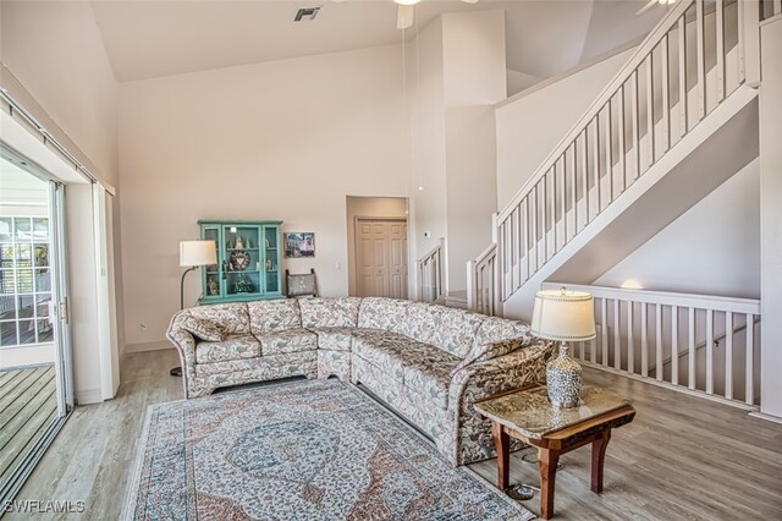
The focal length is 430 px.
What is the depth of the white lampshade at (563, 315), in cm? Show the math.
Opposite edges: (531, 322), (595, 321)
Real size ≈ 34.2 cm
Apparent size = sqrt((595 - 531)^2 + (322 - 321)^2) = 64 px
Depth = focal length * real size / apparent size = 430 * 34.2 / 64 = 229.8 cm
